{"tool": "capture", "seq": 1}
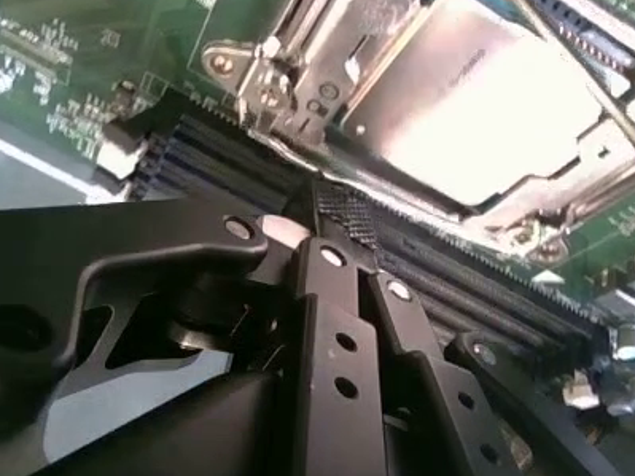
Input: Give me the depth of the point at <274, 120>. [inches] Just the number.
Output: 5.7
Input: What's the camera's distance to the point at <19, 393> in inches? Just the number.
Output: 2.6
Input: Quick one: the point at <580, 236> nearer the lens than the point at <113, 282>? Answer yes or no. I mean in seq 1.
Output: no
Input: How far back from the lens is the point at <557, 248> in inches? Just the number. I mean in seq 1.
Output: 6.4
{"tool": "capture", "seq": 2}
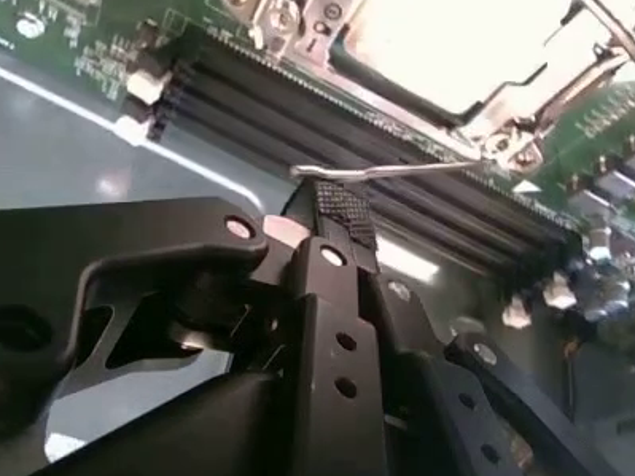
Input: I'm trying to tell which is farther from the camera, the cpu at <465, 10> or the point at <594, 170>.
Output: point at <594, 170>
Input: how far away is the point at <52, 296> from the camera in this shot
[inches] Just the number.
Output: 3.0
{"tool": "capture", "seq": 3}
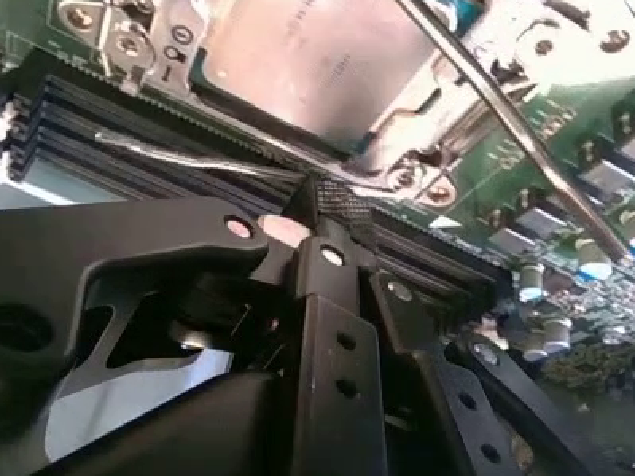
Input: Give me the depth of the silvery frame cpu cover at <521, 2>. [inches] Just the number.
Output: 4.3
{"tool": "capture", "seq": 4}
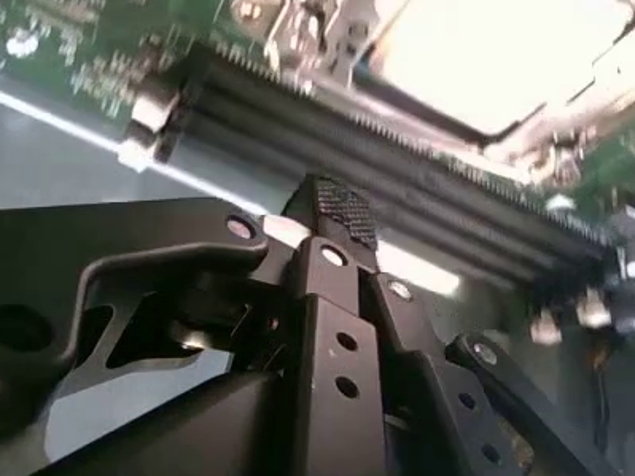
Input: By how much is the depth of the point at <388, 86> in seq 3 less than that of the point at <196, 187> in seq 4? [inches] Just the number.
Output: 2.7
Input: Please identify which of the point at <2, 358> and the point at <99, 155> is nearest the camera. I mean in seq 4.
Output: point at <2, 358>
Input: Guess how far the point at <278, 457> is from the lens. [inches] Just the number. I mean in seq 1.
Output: 2.8
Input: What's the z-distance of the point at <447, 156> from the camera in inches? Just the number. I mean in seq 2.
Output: 7.6
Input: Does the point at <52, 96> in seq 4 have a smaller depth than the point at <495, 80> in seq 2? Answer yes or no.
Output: no
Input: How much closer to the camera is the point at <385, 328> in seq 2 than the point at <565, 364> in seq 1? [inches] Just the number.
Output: 3.0
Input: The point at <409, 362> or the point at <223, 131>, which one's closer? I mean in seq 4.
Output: point at <409, 362>
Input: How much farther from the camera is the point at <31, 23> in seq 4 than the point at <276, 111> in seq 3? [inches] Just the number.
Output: 1.0
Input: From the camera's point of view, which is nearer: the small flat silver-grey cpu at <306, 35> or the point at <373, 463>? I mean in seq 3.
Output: point at <373, 463>
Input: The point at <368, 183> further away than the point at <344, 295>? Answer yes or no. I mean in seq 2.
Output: yes
